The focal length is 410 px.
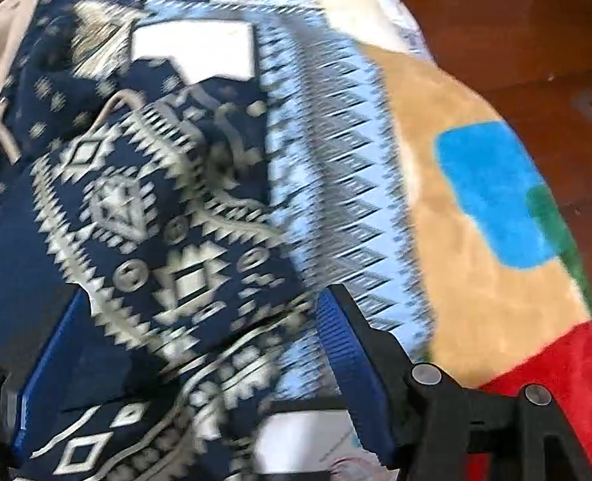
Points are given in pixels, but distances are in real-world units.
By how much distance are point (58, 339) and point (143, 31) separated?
26.4 centimetres

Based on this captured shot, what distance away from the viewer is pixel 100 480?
0.120 metres

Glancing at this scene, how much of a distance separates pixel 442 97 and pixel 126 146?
212mm

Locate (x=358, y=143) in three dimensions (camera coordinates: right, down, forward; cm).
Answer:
(3.7, -5.5, 23.2)

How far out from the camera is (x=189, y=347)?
0.147 metres

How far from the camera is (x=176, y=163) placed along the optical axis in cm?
16.9

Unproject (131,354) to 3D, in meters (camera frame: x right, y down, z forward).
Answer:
(-0.061, 0.046, 0.146)

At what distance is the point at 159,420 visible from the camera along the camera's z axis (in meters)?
0.134

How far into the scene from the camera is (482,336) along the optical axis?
18.5 centimetres

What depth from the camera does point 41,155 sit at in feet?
0.771

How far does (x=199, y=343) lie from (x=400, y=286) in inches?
3.88

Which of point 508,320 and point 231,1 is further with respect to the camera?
point 231,1

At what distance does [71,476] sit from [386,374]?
121 millimetres

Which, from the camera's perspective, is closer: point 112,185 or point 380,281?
point 112,185

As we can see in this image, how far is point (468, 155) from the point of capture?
246 millimetres

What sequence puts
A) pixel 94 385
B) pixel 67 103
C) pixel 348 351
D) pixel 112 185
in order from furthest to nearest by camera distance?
pixel 67 103 > pixel 112 185 > pixel 94 385 > pixel 348 351

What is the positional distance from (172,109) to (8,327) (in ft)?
0.463

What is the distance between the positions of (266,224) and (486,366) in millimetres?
127

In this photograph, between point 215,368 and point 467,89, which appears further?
point 467,89

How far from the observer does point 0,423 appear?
0.056 metres

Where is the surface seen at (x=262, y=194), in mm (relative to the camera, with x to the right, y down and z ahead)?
(-17, -23, 204)

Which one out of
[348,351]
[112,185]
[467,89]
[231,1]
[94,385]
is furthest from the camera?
[231,1]

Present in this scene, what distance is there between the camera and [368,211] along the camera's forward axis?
21.6cm
